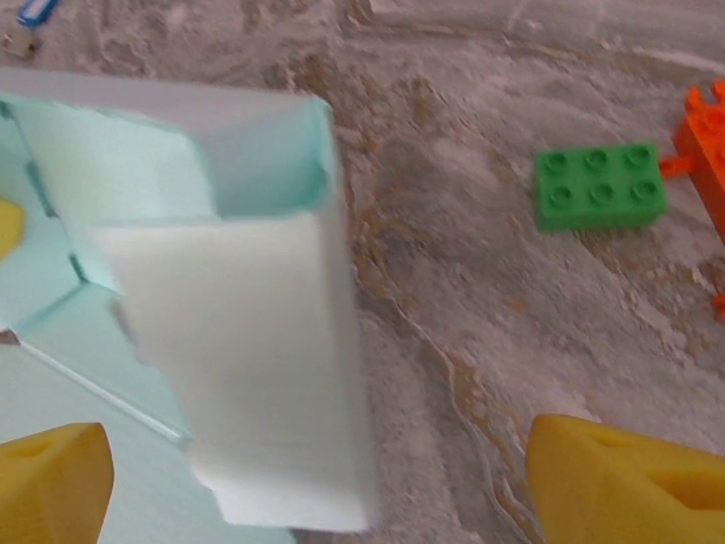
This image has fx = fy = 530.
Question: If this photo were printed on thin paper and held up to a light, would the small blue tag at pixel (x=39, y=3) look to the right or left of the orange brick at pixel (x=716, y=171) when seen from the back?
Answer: right

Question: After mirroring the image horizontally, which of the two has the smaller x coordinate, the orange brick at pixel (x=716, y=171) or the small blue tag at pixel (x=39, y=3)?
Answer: the orange brick

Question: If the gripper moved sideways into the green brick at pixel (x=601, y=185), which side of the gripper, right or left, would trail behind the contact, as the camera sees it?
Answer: left

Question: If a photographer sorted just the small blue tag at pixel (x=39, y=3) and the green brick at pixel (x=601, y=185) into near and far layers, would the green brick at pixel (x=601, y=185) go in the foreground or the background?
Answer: the foreground

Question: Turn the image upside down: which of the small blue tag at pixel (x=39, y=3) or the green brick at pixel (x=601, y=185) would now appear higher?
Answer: the green brick

